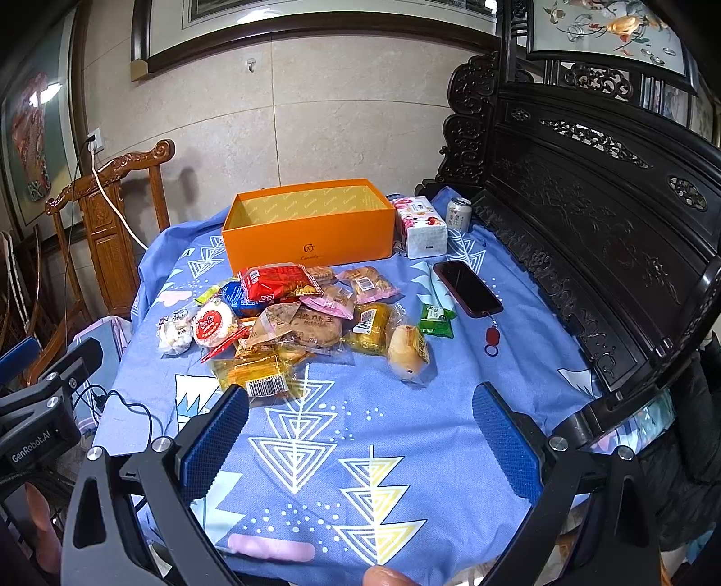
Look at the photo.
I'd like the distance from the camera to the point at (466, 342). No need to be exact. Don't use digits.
sixteen inches
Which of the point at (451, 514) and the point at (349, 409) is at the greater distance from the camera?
the point at (349, 409)
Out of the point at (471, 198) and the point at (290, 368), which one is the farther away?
the point at (471, 198)
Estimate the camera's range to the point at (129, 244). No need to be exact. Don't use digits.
twenty-three inches
